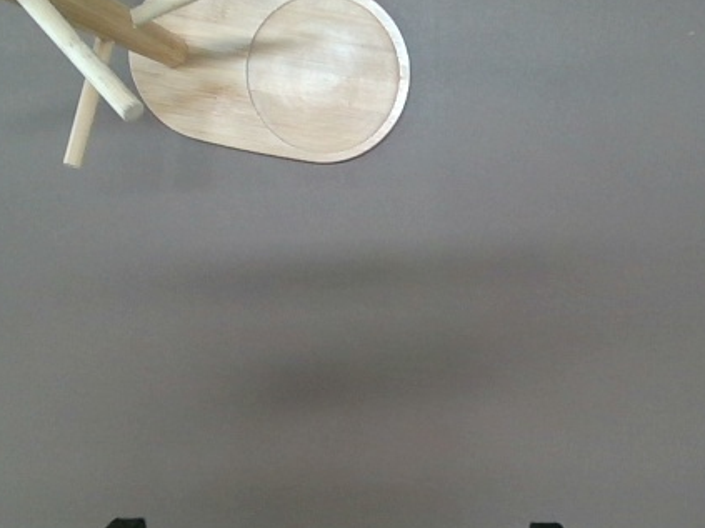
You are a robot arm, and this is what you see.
3D dist the surface at (239, 468) to the surface at (244, 202): 24.1 centimeters
3D dist the surface at (190, 438) to the surface at (564, 262): 36.3 centimeters
3D dist the surface at (447, 373) to the surface at (350, 408): 9.1 centimeters
sensor-to-surface at (190, 438) distance: 57.8 centimeters
the surface at (244, 202) camera distance: 53.9 centimeters
the surface at (564, 262) distance to camera: 54.0 centimeters
